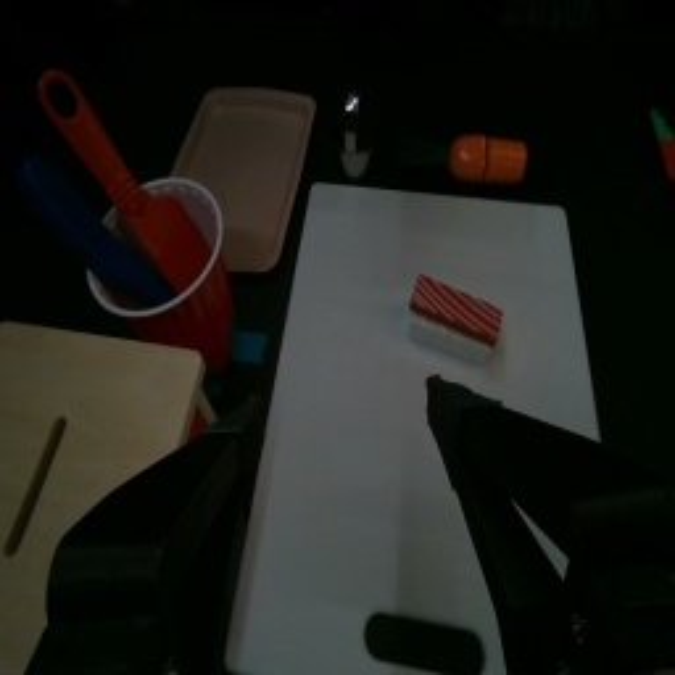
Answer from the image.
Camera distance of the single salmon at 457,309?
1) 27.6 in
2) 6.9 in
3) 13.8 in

3

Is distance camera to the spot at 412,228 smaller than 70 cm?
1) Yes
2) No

1

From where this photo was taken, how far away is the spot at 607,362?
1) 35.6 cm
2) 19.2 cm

1

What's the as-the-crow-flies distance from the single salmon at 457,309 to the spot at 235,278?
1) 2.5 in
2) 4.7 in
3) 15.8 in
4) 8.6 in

4

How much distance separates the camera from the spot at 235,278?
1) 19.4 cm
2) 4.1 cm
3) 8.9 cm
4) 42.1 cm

4

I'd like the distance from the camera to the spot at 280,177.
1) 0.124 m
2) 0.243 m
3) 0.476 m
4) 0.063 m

3

